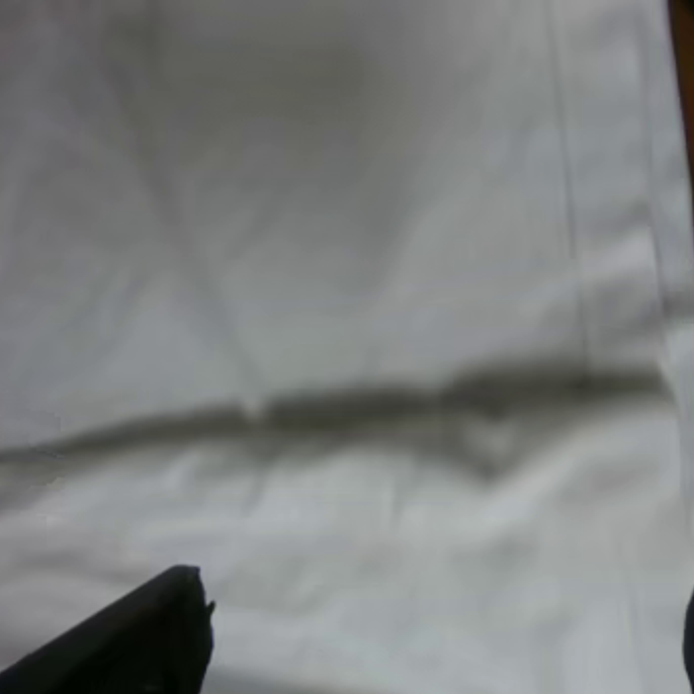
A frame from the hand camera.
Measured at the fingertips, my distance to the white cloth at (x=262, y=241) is 6.8 inches.
